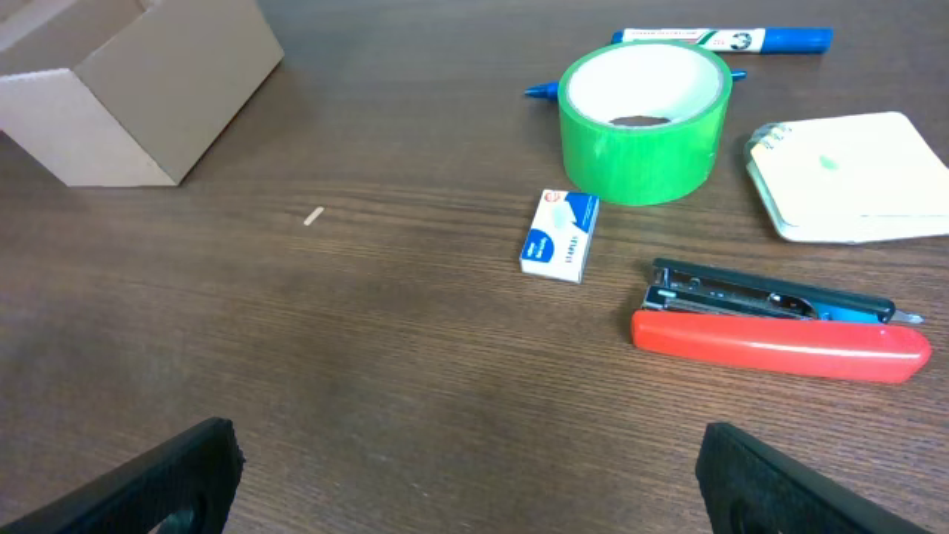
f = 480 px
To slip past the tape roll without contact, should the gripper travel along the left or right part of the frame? left
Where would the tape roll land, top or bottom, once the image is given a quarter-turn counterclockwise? top
